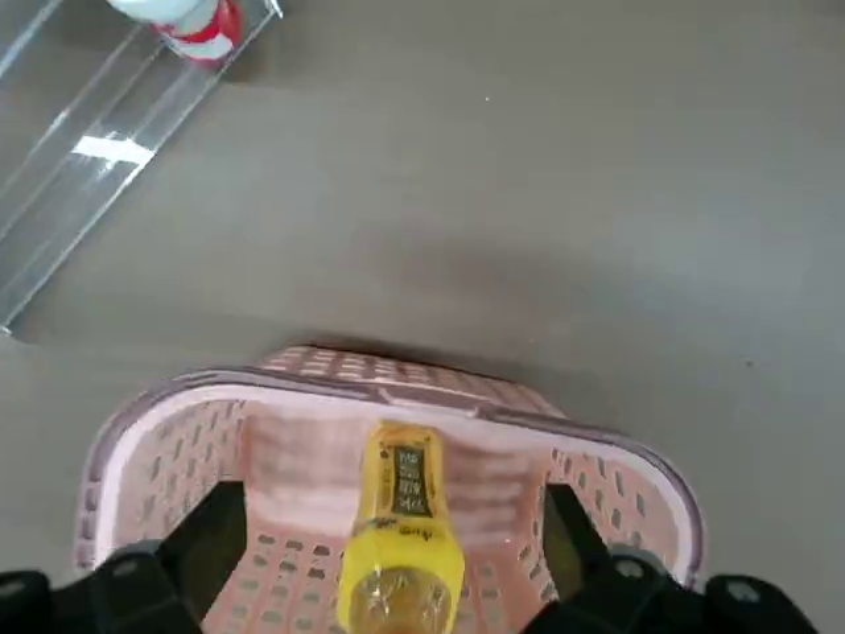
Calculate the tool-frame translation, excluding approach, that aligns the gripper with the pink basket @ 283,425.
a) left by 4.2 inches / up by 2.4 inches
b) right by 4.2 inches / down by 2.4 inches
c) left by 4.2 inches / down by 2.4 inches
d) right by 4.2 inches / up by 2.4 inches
c)
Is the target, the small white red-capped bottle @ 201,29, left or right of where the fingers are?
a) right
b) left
b)
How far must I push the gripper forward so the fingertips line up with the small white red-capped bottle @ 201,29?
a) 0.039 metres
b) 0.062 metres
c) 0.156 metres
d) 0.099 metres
c)
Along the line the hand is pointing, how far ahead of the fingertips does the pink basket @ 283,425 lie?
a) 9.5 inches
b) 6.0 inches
a)
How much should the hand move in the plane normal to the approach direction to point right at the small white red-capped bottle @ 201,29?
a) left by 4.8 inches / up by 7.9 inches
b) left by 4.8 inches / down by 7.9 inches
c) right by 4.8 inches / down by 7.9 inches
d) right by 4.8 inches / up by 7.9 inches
a)
